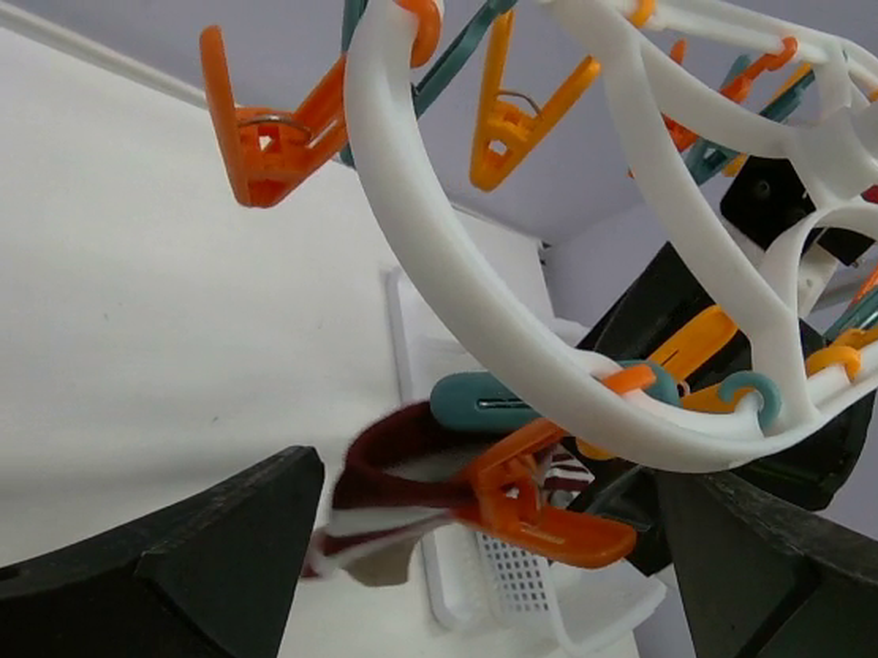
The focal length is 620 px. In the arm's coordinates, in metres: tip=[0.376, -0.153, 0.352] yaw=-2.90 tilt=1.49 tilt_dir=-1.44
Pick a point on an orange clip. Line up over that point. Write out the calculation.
Orange clip: pixel (571, 529)
Going straight down, the gripper lands at: (2, 624)
Error right in the picture ≈ 0.019 m
Error up in the picture ≈ -0.016 m (measured parallel to the ground, though from here the point appears above the landing spot)
Picture right, in the arm's axes = (cos(yaw), sin(yaw)) = (cos(-2.90), sin(-2.90)) = (-0.971, -0.239)
Picture up, in the arm's axes = (-sin(yaw), cos(yaw)) = (0.239, -0.971)
Move = error right · picture right + error up · picture up = 0.019 · (-0.971, -0.239) + (-0.016) · (0.239, -0.971) = (-0.022, 0.011) m
Goal = tip + move = (0.376, -0.153) + (-0.022, 0.011) = (0.354, -0.142) m
Length of the move = √((-0.022)² + 0.011²) = 0.025 m
Lined up before moving (within 0.02 m)? 0.025 ≥ 0.02, so no
